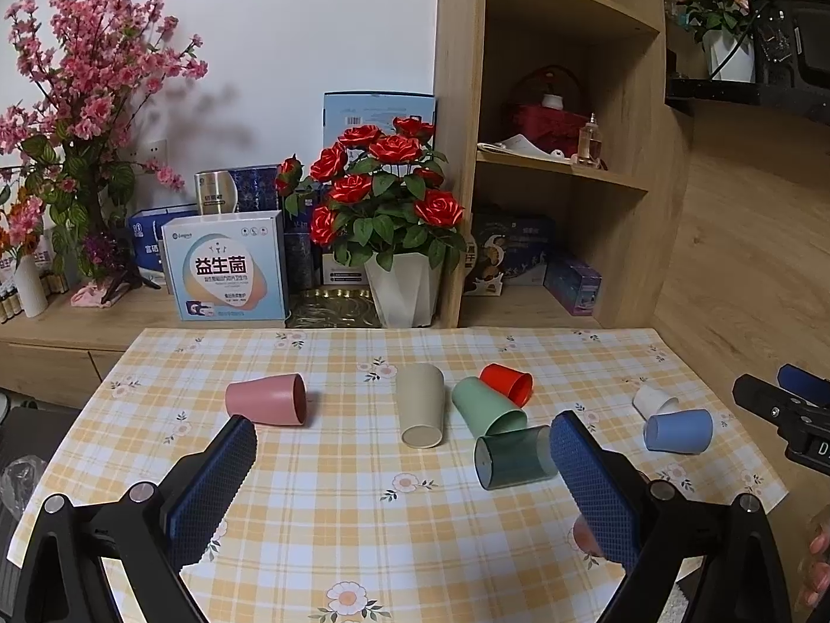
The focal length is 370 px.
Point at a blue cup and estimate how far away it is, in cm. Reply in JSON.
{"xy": [684, 431], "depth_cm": 39.9}
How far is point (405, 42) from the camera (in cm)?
76.1
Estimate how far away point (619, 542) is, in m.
0.060
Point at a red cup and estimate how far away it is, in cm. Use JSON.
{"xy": [516, 386], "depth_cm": 54.0}
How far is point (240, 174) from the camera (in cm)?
73.6
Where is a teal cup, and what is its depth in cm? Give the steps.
Location: (487, 409)
Opposite edges: (471, 431), (501, 394)
Span in the image = sqrt((501 - 471)^2 + (431 - 394)^2) = 48 px
Physical span ≈ 6.3 cm
Distance = focal length * physical span / span in the image = 370 * 6.3 / 48 = 48.6 cm
